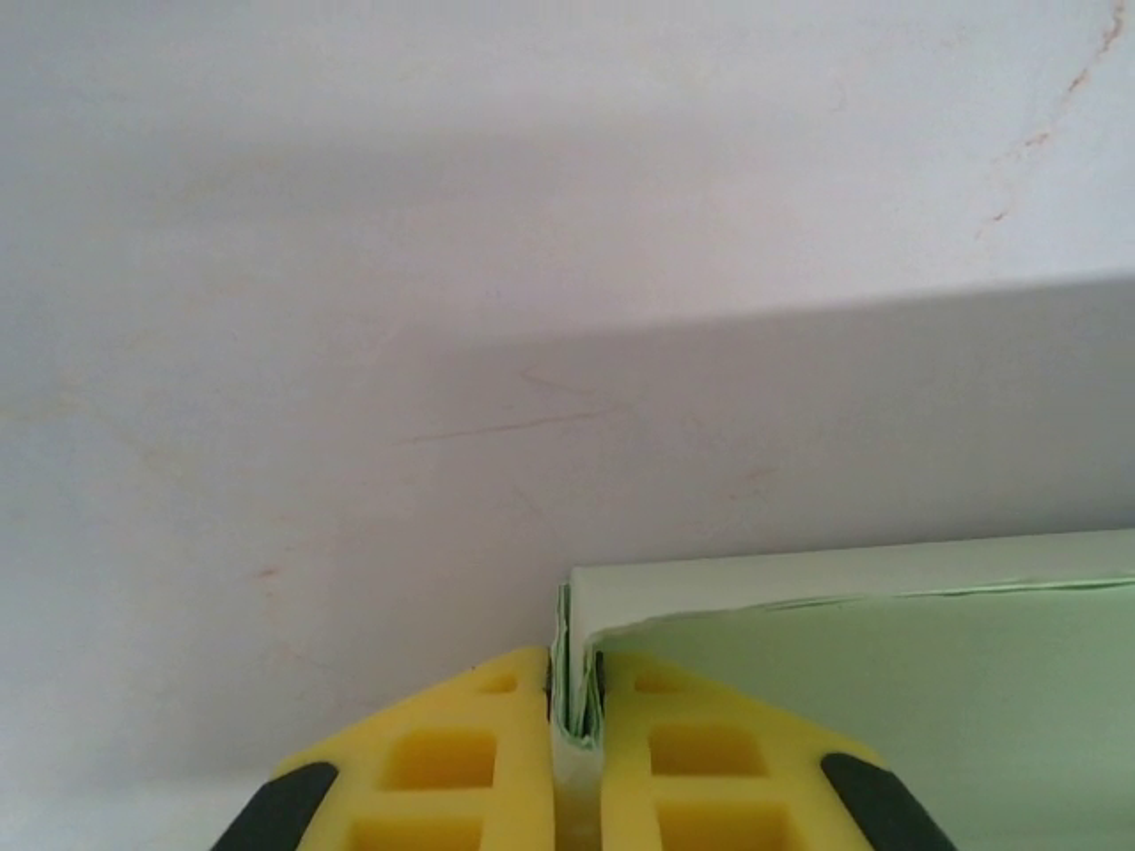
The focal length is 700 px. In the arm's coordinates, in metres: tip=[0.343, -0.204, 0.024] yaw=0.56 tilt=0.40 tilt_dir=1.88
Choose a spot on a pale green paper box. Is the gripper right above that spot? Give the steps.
Pale green paper box: at (887, 701)
Spot straight below the gripper: (574, 660)
Offset right in the image ≈ 0.046 m
Offset up in the image ≈ -0.008 m
Image right, in the arm's axes = (cos(yaw), sin(yaw)) = (cos(0.56), sin(0.56)) = (0.847, 0.531)
Image up, in the arm's axes = (-sin(yaw), cos(yaw)) = (-0.531, 0.847)
Move = offset right × image right + offset up × image up = 0.046 × (0.847, 0.531) + (-0.008) × (-0.531, 0.847) = (0.043, 0.018) m
New position = tip + move = (0.343, -0.204) + (0.043, 0.018) = (0.386, -0.186) m
Length of the move = √(0.043² + 0.018²) = 0.047 m
Lined up (within 0.02 m)? 0.047 ≥ 0.02, so no
